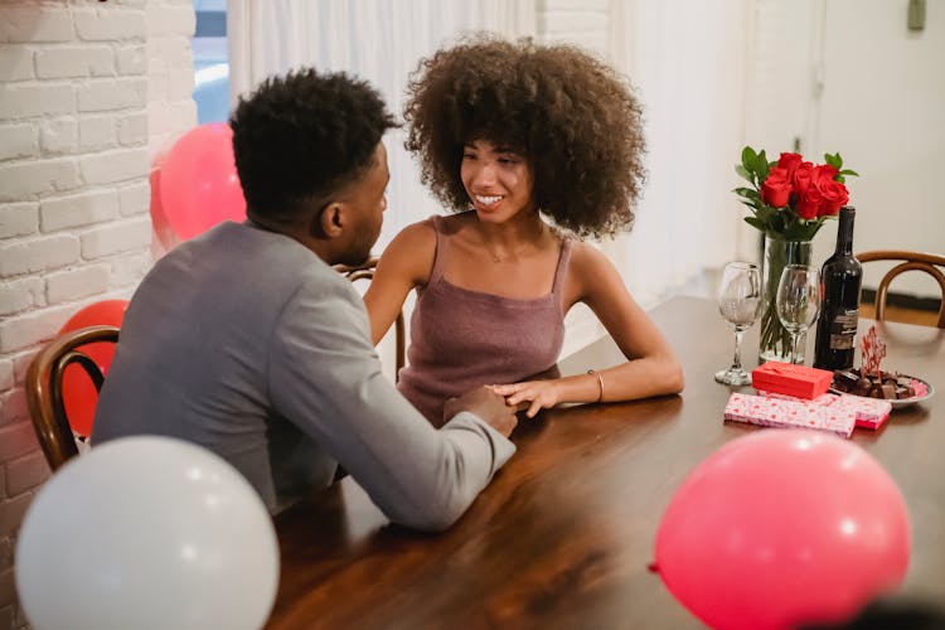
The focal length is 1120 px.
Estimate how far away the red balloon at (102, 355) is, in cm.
216.8
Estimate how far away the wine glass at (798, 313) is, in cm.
194.2
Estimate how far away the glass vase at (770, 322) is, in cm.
207.6
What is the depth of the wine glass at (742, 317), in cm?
195.9
